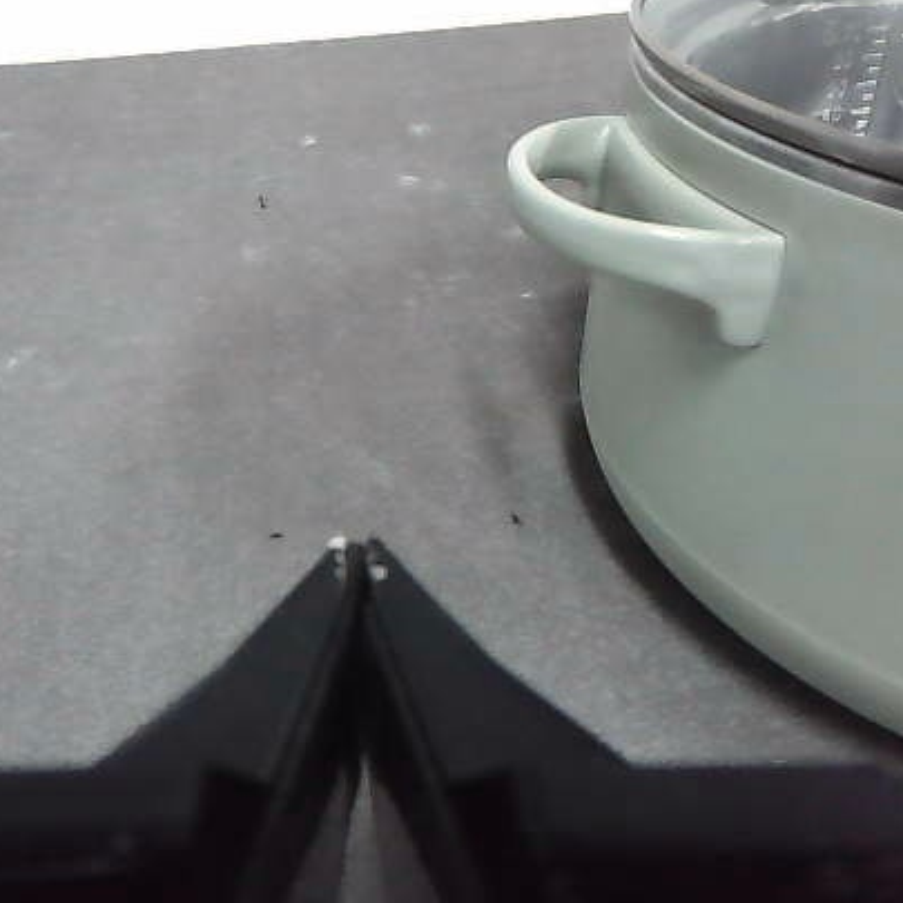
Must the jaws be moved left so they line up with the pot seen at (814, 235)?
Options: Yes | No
No
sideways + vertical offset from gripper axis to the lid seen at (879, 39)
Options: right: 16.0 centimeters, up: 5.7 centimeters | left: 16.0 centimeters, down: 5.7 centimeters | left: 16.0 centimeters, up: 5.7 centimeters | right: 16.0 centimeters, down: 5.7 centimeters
right: 16.0 centimeters, up: 5.7 centimeters
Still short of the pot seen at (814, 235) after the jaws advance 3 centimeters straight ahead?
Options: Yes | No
Yes
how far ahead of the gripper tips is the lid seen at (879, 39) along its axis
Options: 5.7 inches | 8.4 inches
8.4 inches
